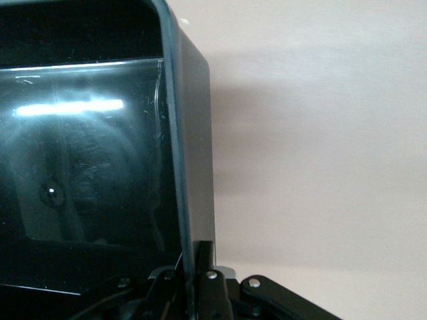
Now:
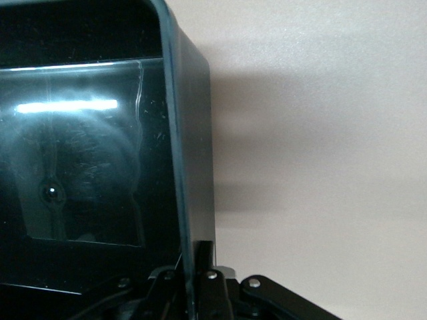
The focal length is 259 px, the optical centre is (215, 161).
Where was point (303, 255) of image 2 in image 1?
out of view
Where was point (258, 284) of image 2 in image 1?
on the gripper
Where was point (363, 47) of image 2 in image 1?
out of view
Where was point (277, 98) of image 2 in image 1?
out of view
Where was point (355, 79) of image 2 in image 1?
out of view
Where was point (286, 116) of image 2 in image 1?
out of view
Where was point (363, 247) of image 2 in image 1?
out of view
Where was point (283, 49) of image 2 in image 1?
out of view
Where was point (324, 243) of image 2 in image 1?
out of view
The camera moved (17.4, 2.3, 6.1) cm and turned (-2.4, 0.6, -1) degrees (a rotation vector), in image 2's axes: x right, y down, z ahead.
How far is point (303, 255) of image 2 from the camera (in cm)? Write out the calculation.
Match in image 1: out of view, so can't triangulate
Depth by eye ≈ 24.6 cm
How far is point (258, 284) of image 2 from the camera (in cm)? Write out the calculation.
Match in image 1: it moves with the camera, so can't triangulate
Depth by eye ≈ 10.7 cm
